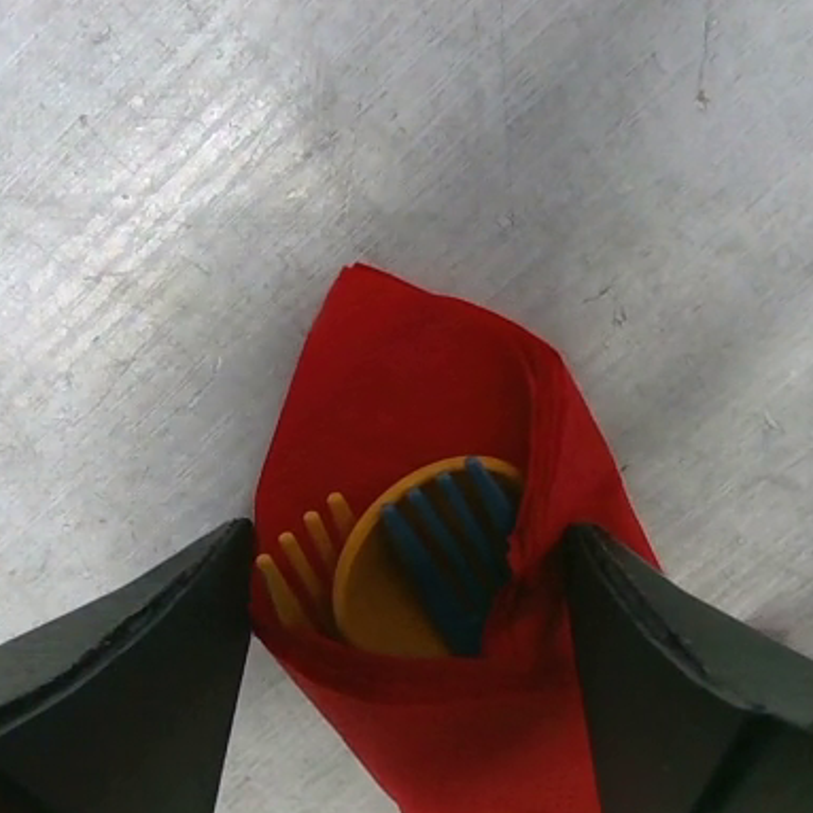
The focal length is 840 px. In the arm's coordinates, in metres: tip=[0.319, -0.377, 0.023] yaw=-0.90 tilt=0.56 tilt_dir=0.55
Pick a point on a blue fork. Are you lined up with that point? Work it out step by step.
Blue fork: at (459, 569)
Where the gripper would land: (415, 538)
Offset right in the picture ≈ 0.007 m
Offset up in the picture ≈ -0.001 m
Picture right, in the arm's axes = (cos(yaw), sin(yaw)) = (cos(-0.90), sin(-0.90)) = (0.622, -0.783)
Picture up, in the arm's axes = (-sin(yaw), cos(yaw)) = (0.783, 0.622)
Move = offset right × picture right + offset up × picture up = 0.007 × (0.622, -0.783) + (-0.001) × (0.783, 0.622) = (0.004, -0.006) m
Target = tip + move = (0.319, -0.377) + (0.004, -0.006) = (0.323, -0.383) m
Distance to move = √(0.004² + (-0.006)²) = 0.007 m
Lined up (within 0.02 m)? 0.007 < 0.02, so yes
